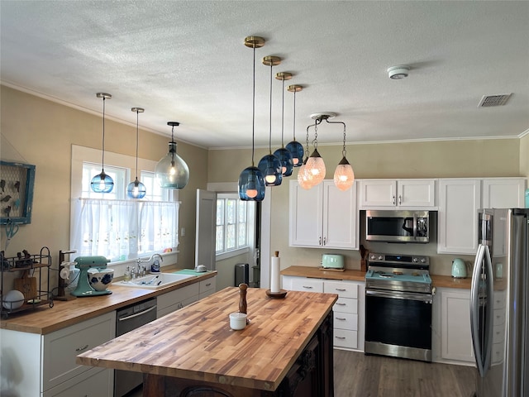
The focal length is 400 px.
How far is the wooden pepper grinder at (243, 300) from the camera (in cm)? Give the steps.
Edge pixels: (243, 283), (242, 313)
True size: about 19.1 cm
Size in the image = sqrt((243 - 242)^2 + (313 - 283)^2) = 30 px
Depth = focal length * true size / size in the image = 400 * 19.1 / 30 = 254.7 cm
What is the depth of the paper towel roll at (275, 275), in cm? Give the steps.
Edge pixels: (275, 251), (275, 293)
True size: about 33.0 cm
Size in the image = 293 - 251 = 42 px
Depth = focal length * true size / size in the image = 400 * 33.0 / 42 = 314.3 cm
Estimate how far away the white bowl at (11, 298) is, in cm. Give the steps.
Edge pixels: (2, 300), (24, 300)
True size: about 15.0 cm
Size in the image = 24 - 2 = 22 px
Depth = focal length * true size / size in the image = 400 * 15.0 / 22 = 272.7 cm
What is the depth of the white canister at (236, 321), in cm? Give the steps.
Edge pixels: (238, 311), (238, 330)
True size: about 10.8 cm
Size in the image = 330 - 311 = 19 px
Depth = focal length * true size / size in the image = 400 * 10.8 / 19 = 227.4 cm
